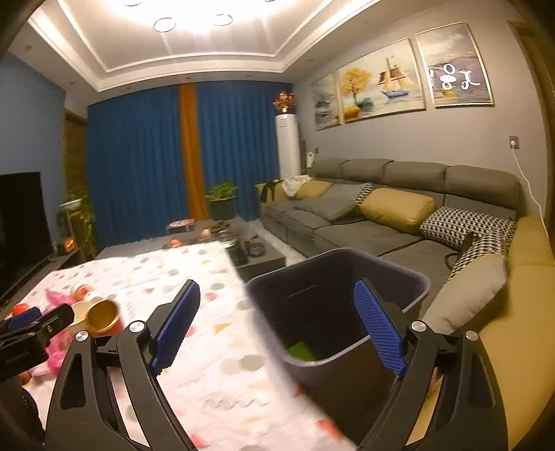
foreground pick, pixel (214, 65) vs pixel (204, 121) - pixel (214, 65)
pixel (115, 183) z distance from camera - 2.60 metres
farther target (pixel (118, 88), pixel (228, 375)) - pixel (118, 88)
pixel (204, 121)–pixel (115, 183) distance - 1.73 metres
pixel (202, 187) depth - 3.20 metres
